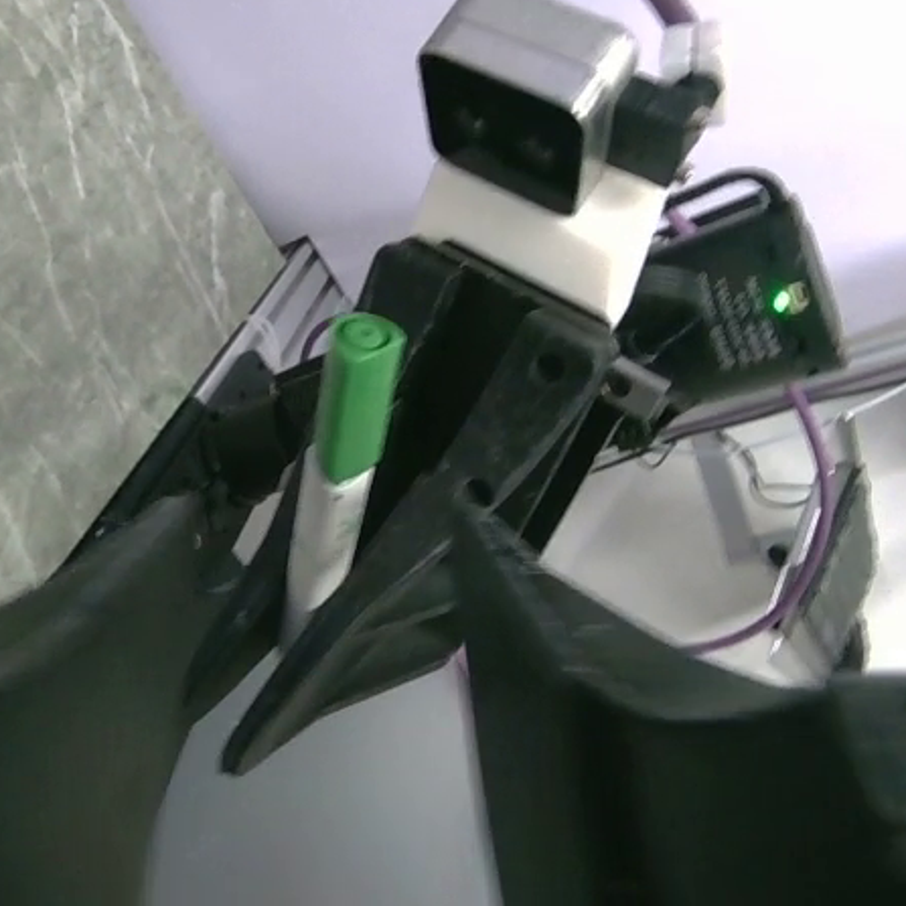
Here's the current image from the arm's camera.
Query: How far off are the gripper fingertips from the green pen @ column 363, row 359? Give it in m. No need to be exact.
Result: Close to 0.04m.
